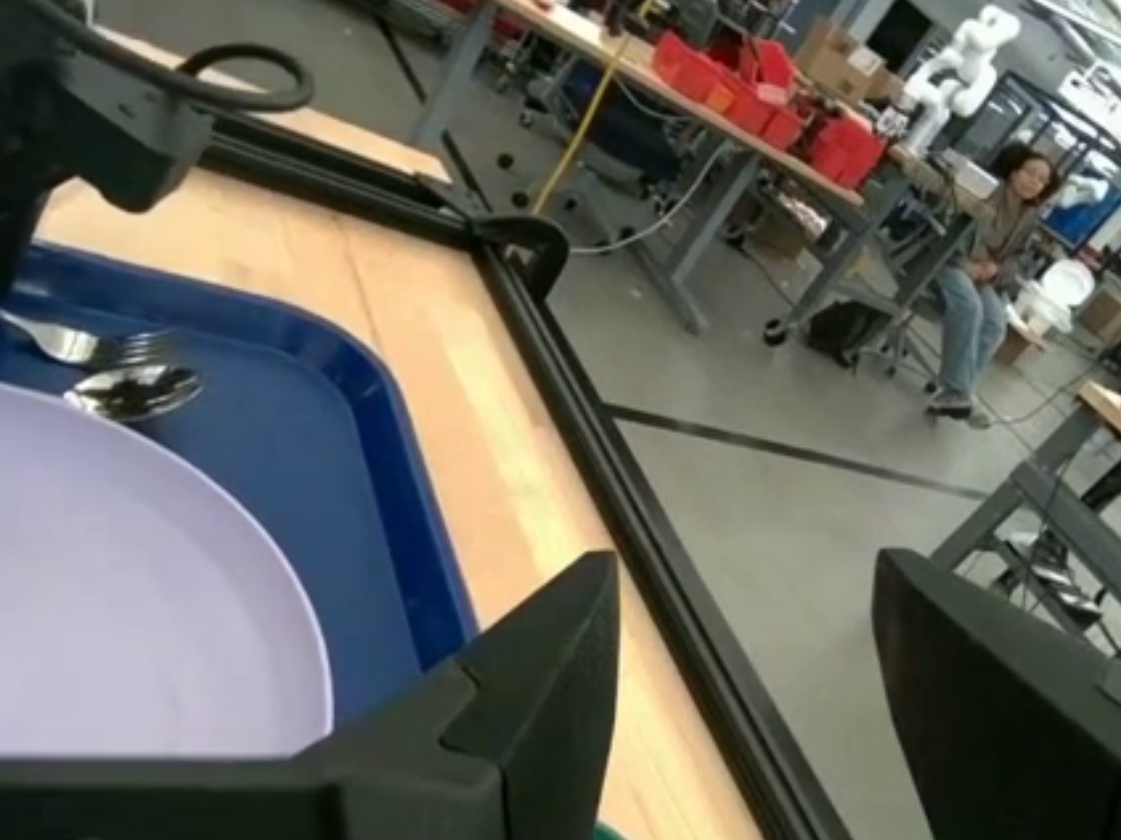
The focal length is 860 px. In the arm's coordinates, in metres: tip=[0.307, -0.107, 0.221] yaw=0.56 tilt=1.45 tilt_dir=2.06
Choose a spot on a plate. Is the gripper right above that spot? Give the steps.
Plate: at (25, 592)
Going straight down, the gripper lands: below the picture
Gap right in the picture ≈ -0.133 m
Gap up in the picture ≈ 0.135 m
Picture right, in the arm's axes = (cos(yaw), sin(yaw)) = (cos(0.56), sin(0.56)) = (0.847, 0.531)
Picture up, in the arm's axes = (-sin(yaw), cos(yaw)) = (-0.531, 0.847)
Move = gap right × picture right + gap up × picture up = -0.133 × (0.847, 0.531) + 0.135 × (-0.531, 0.847) = (-0.184, 0.044) m
Goal = tip + move = (0.307, -0.107) + (-0.184, 0.044) = (0.123, -0.063) m
Length of the move = √((-0.184)² + 0.044²) = 0.189 m
Lined up (within 0.02 m)? 0.189 ≥ 0.02, so no
